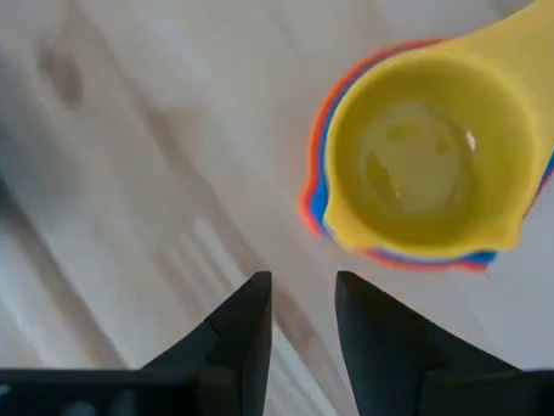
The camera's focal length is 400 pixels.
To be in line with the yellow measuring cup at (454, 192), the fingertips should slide 2.5 in right.
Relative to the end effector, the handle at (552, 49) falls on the right.
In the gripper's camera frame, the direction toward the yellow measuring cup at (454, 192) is up.
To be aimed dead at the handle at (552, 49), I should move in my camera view up.
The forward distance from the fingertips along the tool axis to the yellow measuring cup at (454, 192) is 2.2 in.
